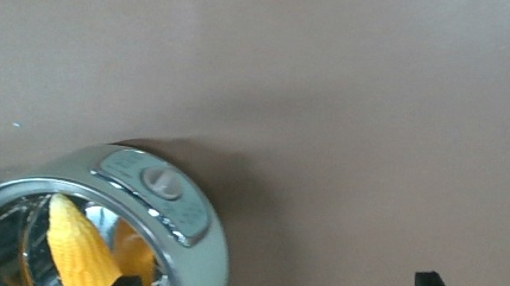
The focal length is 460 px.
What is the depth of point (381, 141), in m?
0.476
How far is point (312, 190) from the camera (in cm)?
49.3
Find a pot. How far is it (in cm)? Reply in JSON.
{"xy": [195, 266], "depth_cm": 41.3}
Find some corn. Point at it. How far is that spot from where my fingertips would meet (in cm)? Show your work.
Where the fingertips would meet: pixel (281, 280), depth ≈ 16.4 cm
Corn: pixel (85, 261), depth ≈ 39.6 cm
Forward = object depth - fingertip depth = 39.6 - 16.4 = 23.2 cm
Right of the fingertips ≈ -18.6 cm
Down from the fingertips ≈ 6.9 cm
Distance = sqrt(forward^2 + right^2 + down^2) = sqrt(23.2^2 + (-18.6)^2 + 6.9^2) = 30.5 cm
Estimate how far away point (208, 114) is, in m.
0.493
